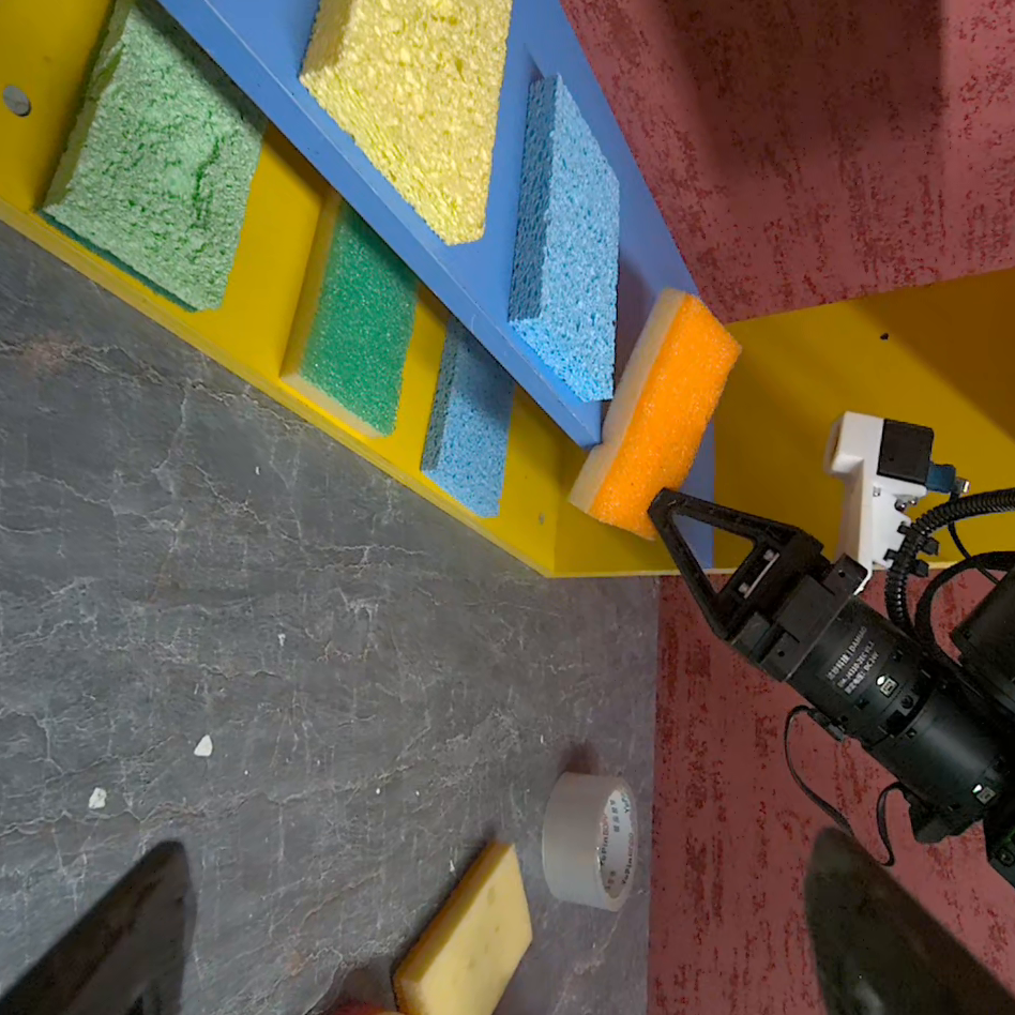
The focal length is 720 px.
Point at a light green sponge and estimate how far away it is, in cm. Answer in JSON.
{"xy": [148, 192], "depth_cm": 28.7}
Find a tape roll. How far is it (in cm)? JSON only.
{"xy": [590, 817], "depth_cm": 56.8}
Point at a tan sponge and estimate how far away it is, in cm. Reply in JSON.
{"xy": [405, 58], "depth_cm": 22.4}
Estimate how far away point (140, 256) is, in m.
0.28
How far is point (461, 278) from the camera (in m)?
0.27
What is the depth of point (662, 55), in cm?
56.0
